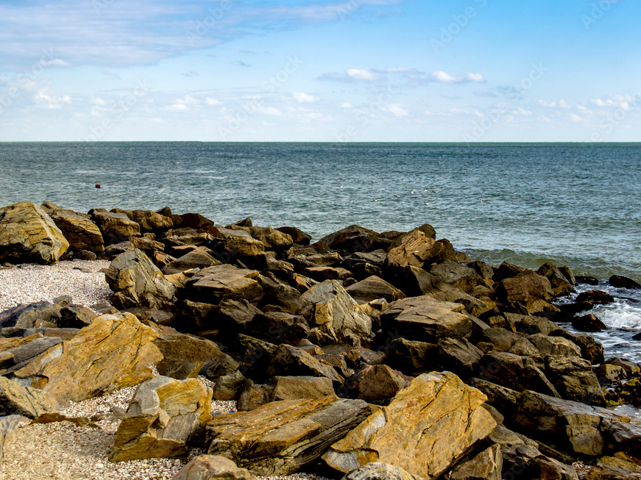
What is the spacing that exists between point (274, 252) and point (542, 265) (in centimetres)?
1030

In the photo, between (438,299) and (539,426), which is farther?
(438,299)

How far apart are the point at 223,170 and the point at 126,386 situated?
7175cm

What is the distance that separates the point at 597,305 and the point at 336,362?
37.4 feet

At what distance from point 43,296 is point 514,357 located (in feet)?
36.2

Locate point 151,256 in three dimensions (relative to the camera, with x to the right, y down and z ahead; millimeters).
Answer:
(-6051, 579, 18275)

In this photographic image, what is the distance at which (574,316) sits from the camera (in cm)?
1667

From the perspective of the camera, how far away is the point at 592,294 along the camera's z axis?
18.3 meters

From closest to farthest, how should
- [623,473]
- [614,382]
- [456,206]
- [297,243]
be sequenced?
[623,473], [614,382], [297,243], [456,206]

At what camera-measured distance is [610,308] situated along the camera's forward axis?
1722 cm

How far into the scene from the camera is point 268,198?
4334 cm

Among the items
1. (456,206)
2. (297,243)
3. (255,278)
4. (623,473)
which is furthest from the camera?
(456,206)

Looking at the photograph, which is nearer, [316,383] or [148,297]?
[316,383]

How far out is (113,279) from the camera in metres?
12.9

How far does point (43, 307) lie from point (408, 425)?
8072 millimetres

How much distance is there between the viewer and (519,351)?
39.9ft

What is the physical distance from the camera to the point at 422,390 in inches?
319

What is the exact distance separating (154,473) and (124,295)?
6.71 metres

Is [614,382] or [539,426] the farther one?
[614,382]

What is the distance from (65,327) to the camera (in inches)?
420

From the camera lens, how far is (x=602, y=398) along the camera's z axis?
10.7m

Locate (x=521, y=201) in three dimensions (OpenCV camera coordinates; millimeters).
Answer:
(16288, -3105, 42544)

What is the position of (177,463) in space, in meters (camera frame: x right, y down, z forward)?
(-1.85, 2.89, 6.63)
